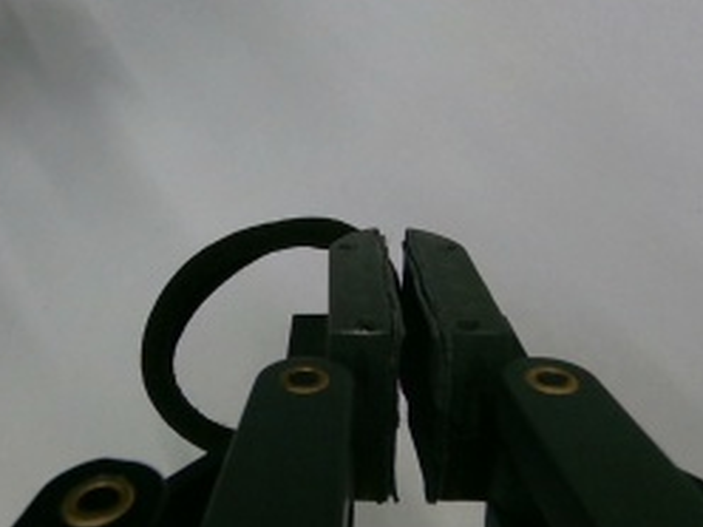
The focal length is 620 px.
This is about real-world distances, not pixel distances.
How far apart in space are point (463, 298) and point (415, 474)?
0.085m

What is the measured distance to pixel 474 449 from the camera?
0.248ft

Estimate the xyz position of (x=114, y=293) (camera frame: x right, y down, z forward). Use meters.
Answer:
(-0.069, 0.009, 0.179)

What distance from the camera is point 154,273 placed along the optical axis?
18.1 centimetres

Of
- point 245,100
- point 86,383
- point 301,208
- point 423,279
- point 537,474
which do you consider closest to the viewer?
point 537,474

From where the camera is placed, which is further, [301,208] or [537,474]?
[301,208]

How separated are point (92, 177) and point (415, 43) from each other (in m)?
0.122

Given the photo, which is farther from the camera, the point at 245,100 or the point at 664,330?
the point at 245,100

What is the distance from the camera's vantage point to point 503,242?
7.14 inches

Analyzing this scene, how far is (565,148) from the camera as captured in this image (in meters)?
0.196

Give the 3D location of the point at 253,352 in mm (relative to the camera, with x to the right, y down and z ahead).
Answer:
(-27, 24, 169)

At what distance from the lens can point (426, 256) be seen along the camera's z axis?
0.090 meters

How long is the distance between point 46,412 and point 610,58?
0.690ft

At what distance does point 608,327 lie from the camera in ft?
0.551

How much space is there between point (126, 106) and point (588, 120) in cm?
15.7

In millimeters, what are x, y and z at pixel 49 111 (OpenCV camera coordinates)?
(-107, -54, 213)

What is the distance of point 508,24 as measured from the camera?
223 millimetres

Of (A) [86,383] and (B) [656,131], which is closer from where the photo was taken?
(A) [86,383]

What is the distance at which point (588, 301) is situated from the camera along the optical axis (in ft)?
0.564

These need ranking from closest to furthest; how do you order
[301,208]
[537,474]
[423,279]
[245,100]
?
[537,474] < [423,279] < [301,208] < [245,100]

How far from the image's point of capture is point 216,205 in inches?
7.55

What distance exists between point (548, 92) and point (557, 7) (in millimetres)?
43

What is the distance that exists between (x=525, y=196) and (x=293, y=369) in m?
0.136
